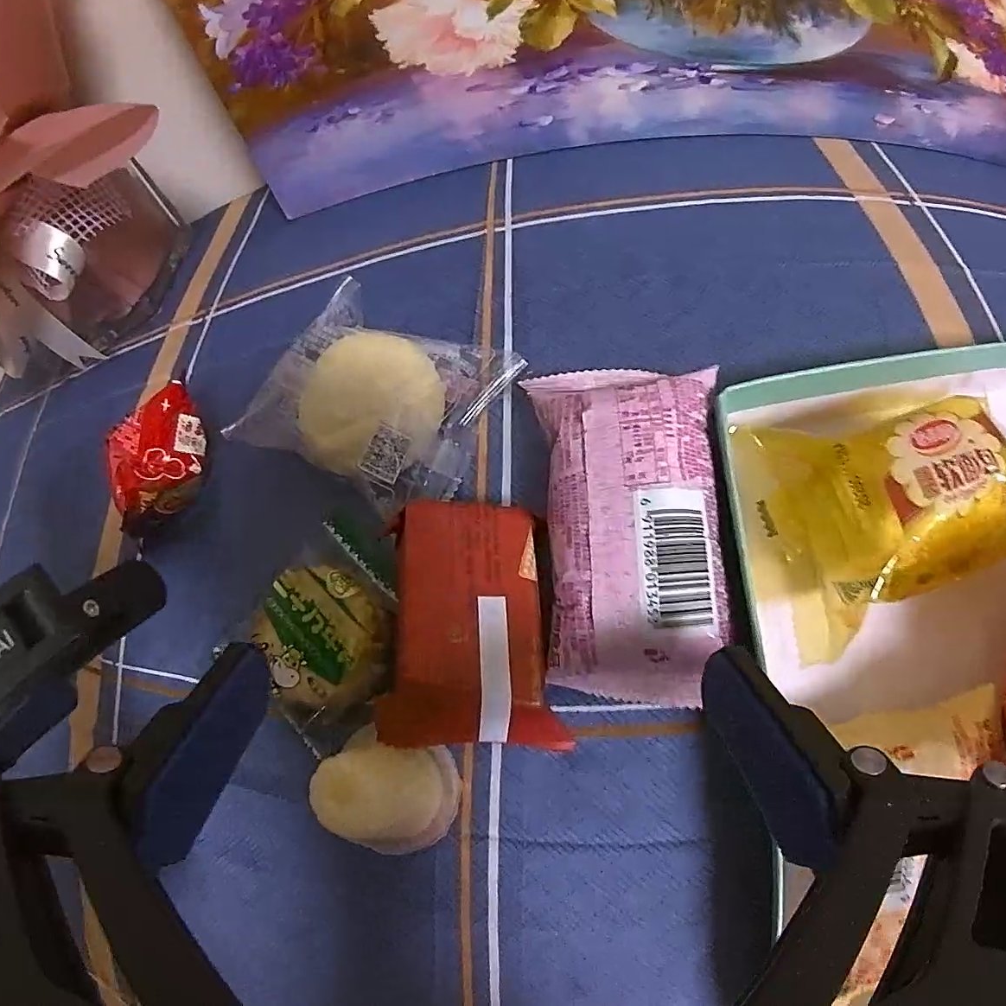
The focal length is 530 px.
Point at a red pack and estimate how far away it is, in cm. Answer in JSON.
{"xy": [469, 640], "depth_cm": 14.2}
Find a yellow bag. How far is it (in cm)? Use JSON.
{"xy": [896, 508], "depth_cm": 10.2}
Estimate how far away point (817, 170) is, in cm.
20.9
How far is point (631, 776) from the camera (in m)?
0.140
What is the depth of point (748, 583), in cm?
12.5
